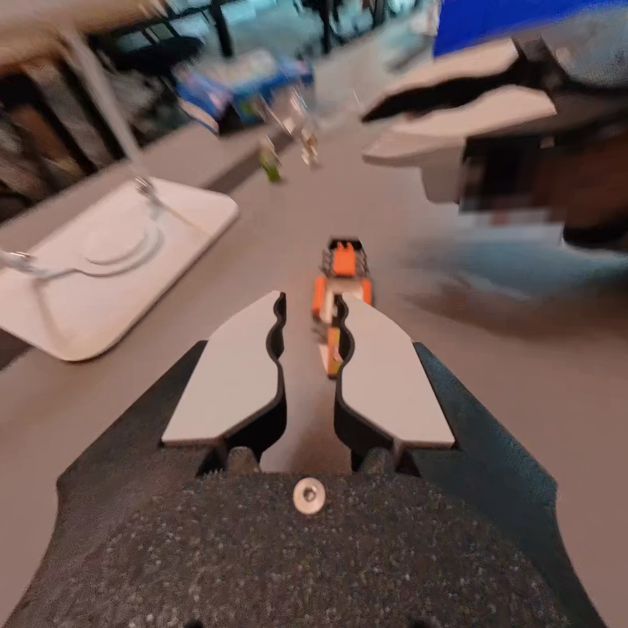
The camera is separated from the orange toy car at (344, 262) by 0.212 metres.
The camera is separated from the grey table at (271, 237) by 0.277 metres.
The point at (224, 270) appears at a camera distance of 0.255 metres.
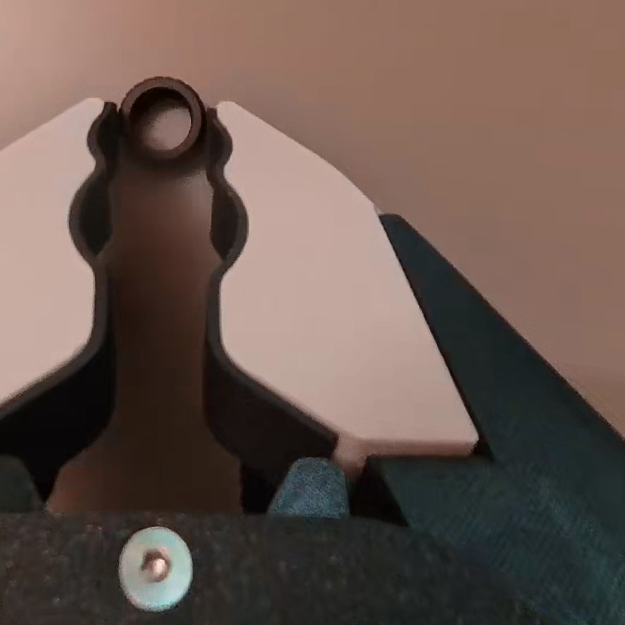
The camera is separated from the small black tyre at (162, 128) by 0.137 metres.
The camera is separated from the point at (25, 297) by 0.074 metres.
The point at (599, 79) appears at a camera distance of 0.154 metres.
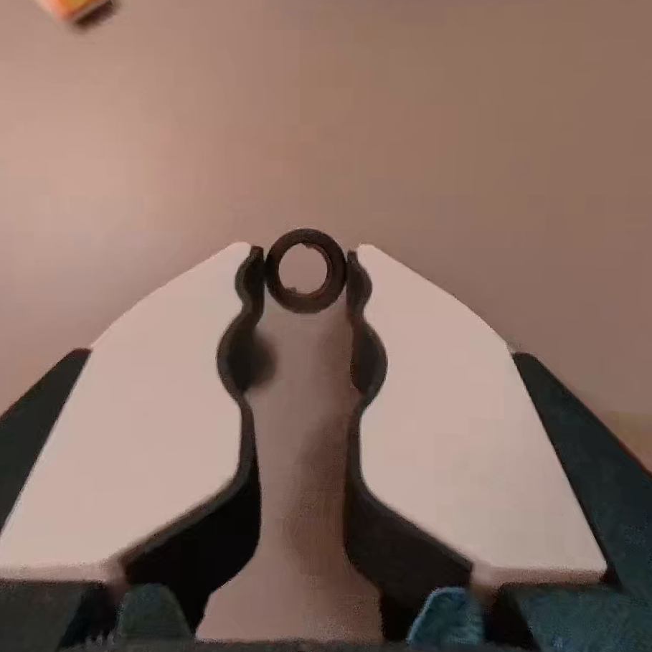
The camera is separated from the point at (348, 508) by 0.075 metres.
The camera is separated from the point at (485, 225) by 0.186 metres.
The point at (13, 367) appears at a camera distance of 0.189 metres.
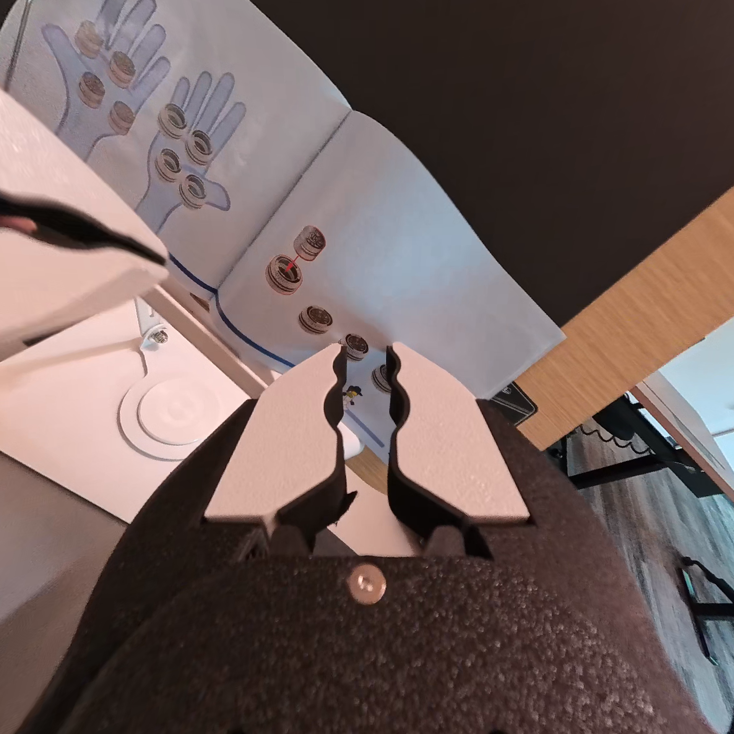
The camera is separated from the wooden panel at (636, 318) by 0.125 metres.
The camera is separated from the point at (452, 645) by 0.043 metres.
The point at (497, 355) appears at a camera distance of 0.136 metres.
